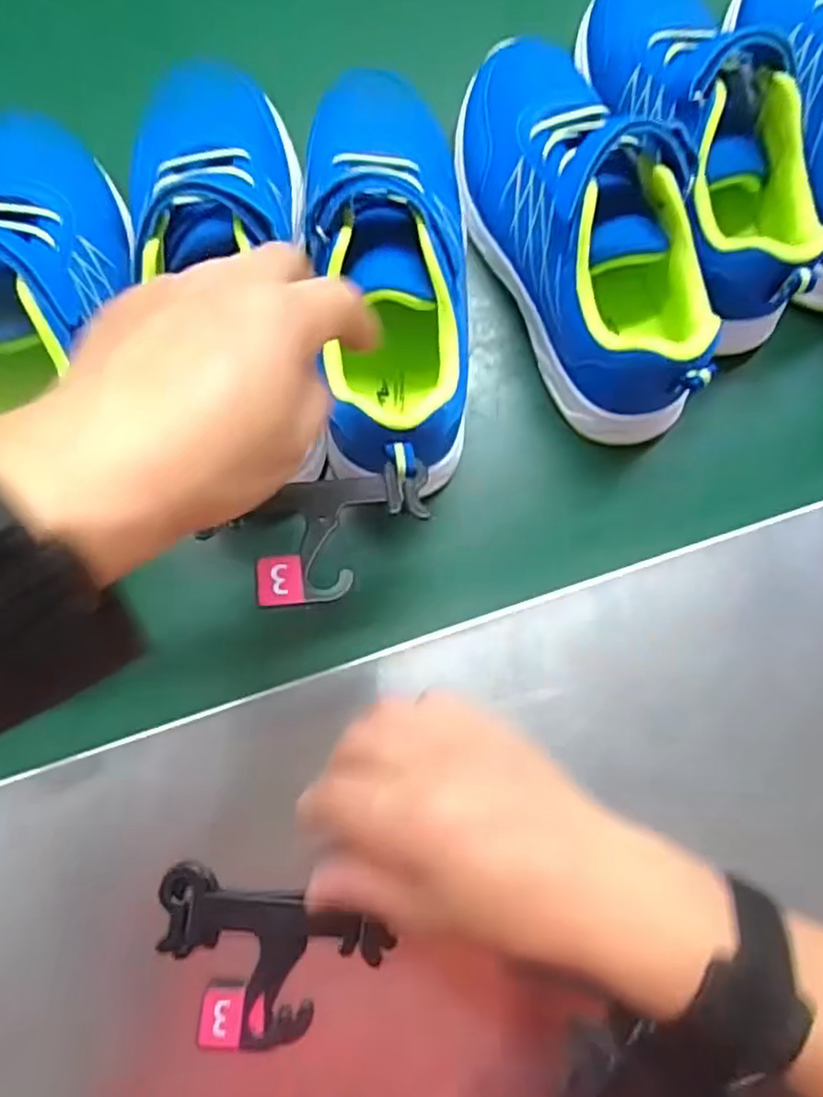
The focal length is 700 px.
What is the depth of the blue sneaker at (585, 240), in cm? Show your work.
Opposite edges: (542, 40), (616, 445)
Real span across the line of sight ≈ 22.1 cm
Span in the image = sqrt((616 - 542)^2 + (445 - 40)^2) = 412 px
Depth = focal length * real span / span in the image = 700 * 22.1 / 412 = 37.5 cm
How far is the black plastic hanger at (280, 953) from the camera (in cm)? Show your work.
Opposite edges: (155, 946), (395, 946)
Real span across the line of sight ≈ 10.8 cm
Span in the image = 395 - 155 = 240 px
Depth = focal length * real span / span in the image = 700 * 10.8 / 240 = 31.5 cm
